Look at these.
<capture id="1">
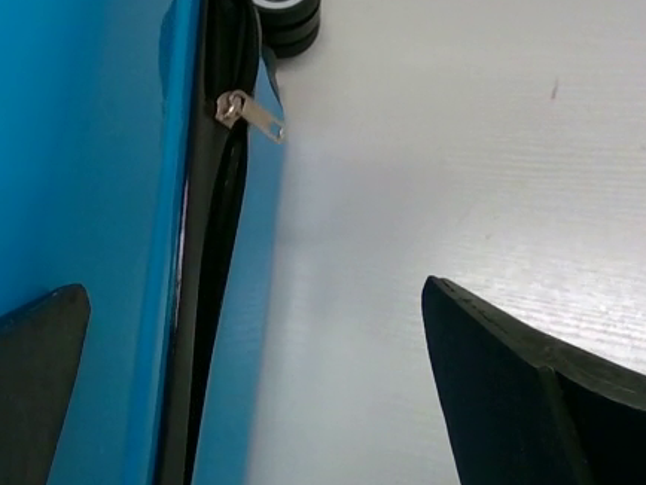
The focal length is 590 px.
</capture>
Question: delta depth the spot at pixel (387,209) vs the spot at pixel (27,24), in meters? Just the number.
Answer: 0.208

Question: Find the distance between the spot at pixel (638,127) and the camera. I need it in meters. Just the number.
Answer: 0.333

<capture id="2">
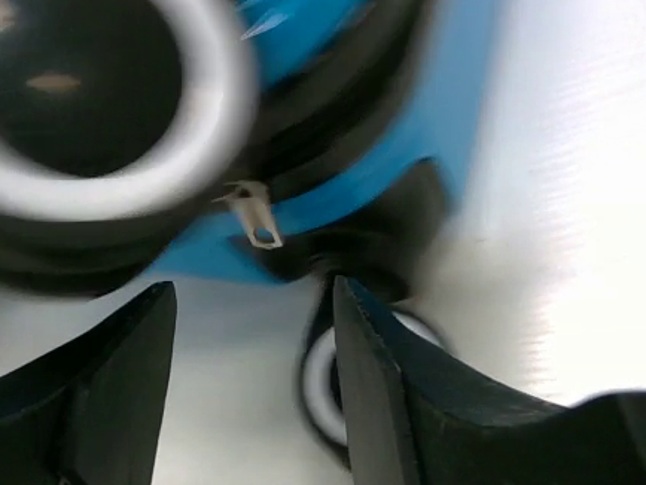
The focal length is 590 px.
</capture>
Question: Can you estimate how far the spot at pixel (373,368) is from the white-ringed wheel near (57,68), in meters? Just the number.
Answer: 0.069

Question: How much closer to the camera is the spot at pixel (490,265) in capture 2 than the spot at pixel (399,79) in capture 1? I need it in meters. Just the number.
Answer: 0.131

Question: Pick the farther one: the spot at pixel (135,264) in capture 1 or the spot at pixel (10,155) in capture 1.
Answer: spot at pixel (135,264) in capture 1

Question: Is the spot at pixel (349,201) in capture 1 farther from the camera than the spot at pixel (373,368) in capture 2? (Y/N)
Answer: Y

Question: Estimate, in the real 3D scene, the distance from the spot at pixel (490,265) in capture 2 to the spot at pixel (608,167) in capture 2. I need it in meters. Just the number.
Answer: 0.060

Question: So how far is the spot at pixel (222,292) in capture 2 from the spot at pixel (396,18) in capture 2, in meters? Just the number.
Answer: 0.188

